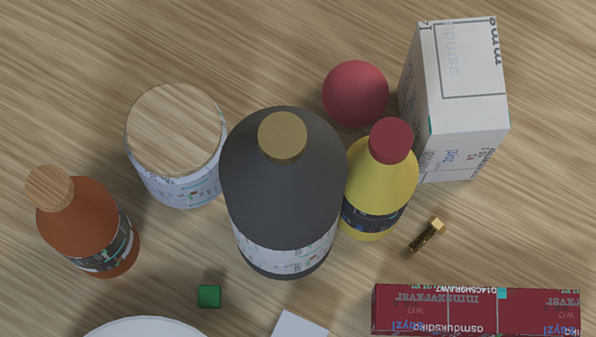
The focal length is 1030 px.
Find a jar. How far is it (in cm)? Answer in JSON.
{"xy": [176, 144], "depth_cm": 81.8}
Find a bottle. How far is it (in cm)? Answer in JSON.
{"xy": [379, 180], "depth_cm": 75.7}
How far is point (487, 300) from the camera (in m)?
0.863
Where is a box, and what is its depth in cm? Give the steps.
Pixel: (474, 311)
Opposite edges: (371, 309), (580, 315)
Span in pixels = sqrt((580 - 371)^2 + (315 - 309)^2) = 209 px
Real span: about 17.4 cm
Depth = focal length * real span / span in pixels = 1030 * 17.4 / 209 = 85.8 cm
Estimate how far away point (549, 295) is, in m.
0.864
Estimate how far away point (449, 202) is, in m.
0.932
